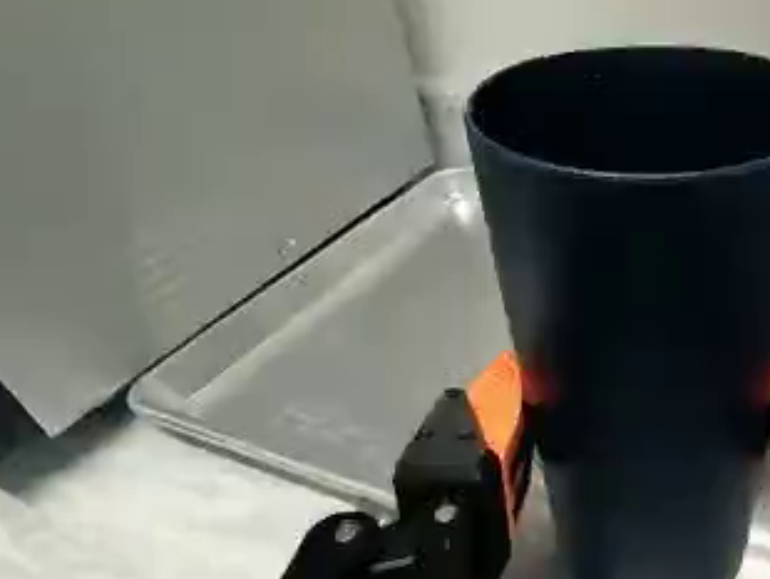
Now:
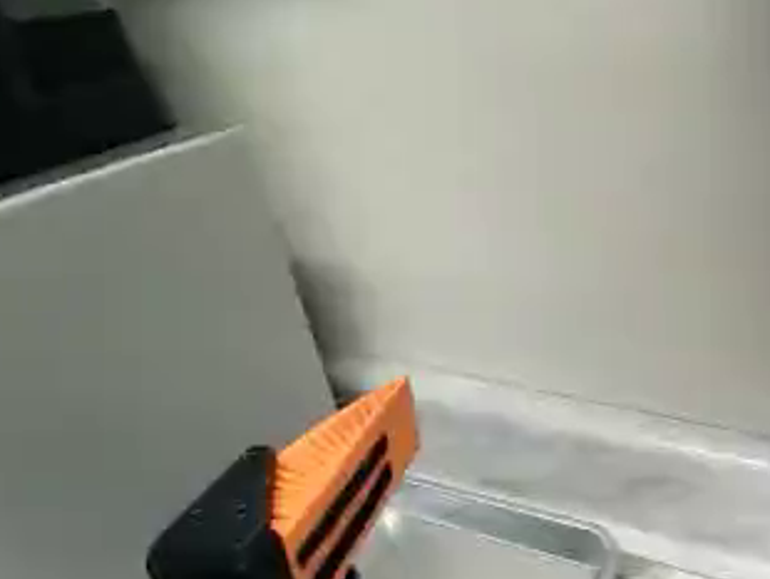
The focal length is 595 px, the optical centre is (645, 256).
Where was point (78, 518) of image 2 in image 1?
[238, 81]
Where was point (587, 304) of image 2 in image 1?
out of view
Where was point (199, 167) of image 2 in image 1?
out of view
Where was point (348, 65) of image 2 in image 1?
out of view
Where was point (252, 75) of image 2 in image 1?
out of view
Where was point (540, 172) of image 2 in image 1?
out of view
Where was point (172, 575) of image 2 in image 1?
on the gripper
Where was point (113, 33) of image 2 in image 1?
out of view
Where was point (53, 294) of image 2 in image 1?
out of view
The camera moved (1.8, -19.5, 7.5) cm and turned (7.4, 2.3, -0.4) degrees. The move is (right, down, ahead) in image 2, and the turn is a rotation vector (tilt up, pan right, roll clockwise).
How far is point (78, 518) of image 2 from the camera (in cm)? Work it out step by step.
Same point in image 1: (238, 81)
Lens distortion: too large to triangulate
Estimated depth ≈ 29.2 cm
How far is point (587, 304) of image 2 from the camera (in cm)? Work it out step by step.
Same point in image 1: out of view, so can't triangulate
Estimated depth ≈ 42.9 cm
